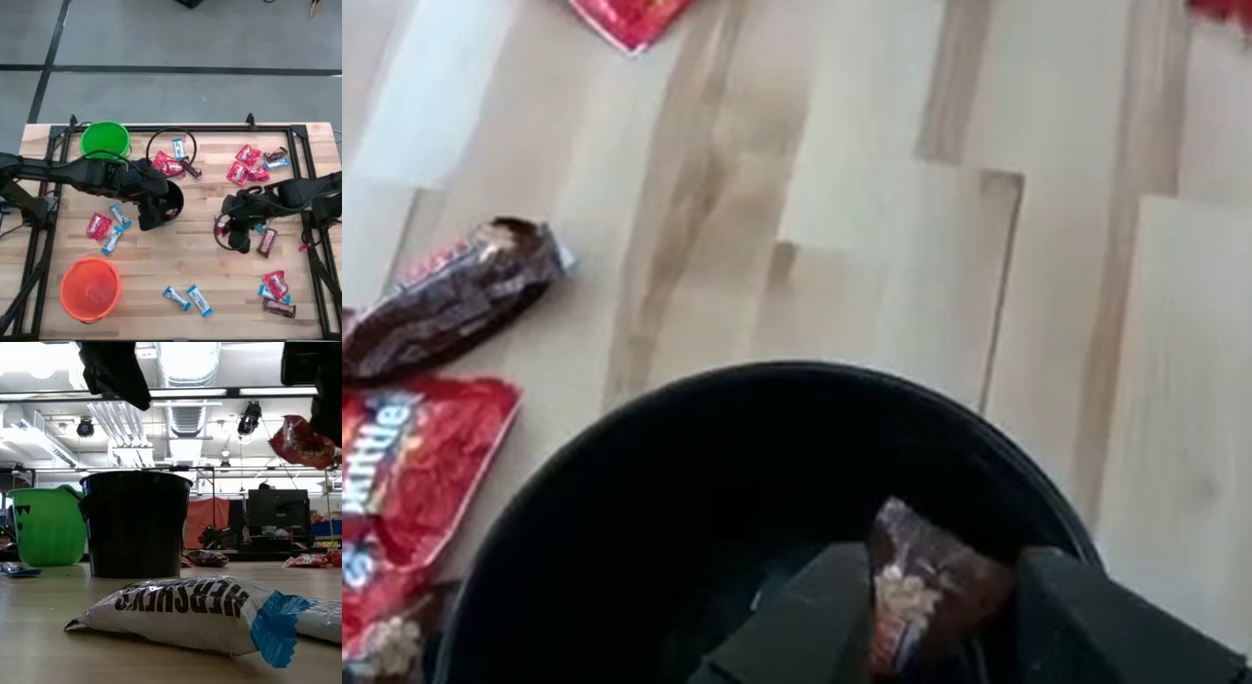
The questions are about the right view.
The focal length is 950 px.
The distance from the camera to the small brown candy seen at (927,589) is 24.2 cm.
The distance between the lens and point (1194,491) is 30.9 cm.
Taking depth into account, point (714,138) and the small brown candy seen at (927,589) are 21.1 cm apart.
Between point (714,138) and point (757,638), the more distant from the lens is point (714,138).
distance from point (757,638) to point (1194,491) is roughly 27.1 cm
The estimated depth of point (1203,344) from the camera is 32.8 cm.
